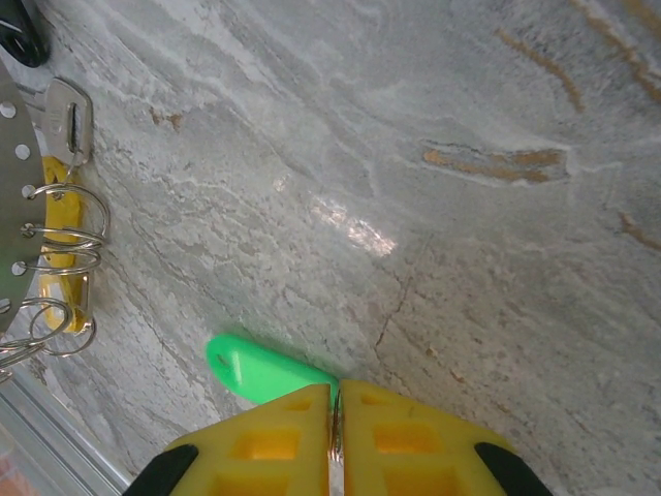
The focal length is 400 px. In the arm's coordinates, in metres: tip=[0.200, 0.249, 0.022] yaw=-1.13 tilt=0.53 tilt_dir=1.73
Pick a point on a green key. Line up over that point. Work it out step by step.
Green key: pixel (258, 369)
Spot straight below the gripper: (354, 379)
Offset right in the image ≈ -0.027 m
Offset up in the image ≈ -0.002 m
Image right, in the arm's axes = (cos(yaw), sin(yaw)) = (cos(-1.13), sin(-1.13)) = (0.427, -0.904)
Image up, in the arm's axes = (-sin(yaw), cos(yaw)) = (0.904, 0.427)
Move = offset right × image right + offset up × image up = -0.027 × (0.427, -0.904) + (-0.002) × (0.904, 0.427) = (-0.013, 0.024) m
Target = tip + move = (0.200, 0.249) + (-0.013, 0.024) = (0.187, 0.273) m
Length of the move = √((-0.013)² + 0.024²) = 0.027 m
Lined up to begin with (within 0.02 m)? 0.027 ≥ 0.02, so no
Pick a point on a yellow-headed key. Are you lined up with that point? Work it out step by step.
Yellow-headed key: pixel (60, 221)
Spot straight below the gripper: (354, 379)
Offset right in the image ≈ -0.103 m
Offset up in the image ≈ 0.033 m
Image right, in the arm's axes = (cos(yaw), sin(yaw)) = (cos(-1.13), sin(-1.13)) = (0.427, -0.904)
Image up, in the arm's axes = (-sin(yaw), cos(yaw)) = (0.904, 0.427)
Move = offset right × image right + offset up × image up = -0.103 × (0.427, -0.904) + 0.033 × (0.904, 0.427) = (-0.014, 0.107) m
Target = tip + move = (0.200, 0.249) + (-0.014, 0.107) = (0.186, 0.356) m
Length of the move = √((-0.014)² + 0.107²) = 0.108 m
Lined up (within 0.02 m)? 0.108 ≥ 0.02, so no
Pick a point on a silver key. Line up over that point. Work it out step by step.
Silver key: pixel (67, 116)
Spot straight below the gripper: (354, 379)
Offset right in the image ≈ -0.097 m
Offset up in the image ≈ 0.066 m
Image right, in the arm's axes = (cos(yaw), sin(yaw)) = (cos(-1.13), sin(-1.13)) = (0.427, -0.904)
Image up, in the arm's axes = (-sin(yaw), cos(yaw)) = (0.904, 0.427)
Move = offset right × image right + offset up × image up = -0.097 × (0.427, -0.904) + 0.066 × (0.904, 0.427) = (0.018, 0.116) m
Target = tip + move = (0.200, 0.249) + (0.018, 0.116) = (0.218, 0.365) m
Length of the move = √(0.018² + 0.116²) = 0.117 m
Lined up to begin with (within 0.02 m)? 0.117 ≥ 0.02, so no
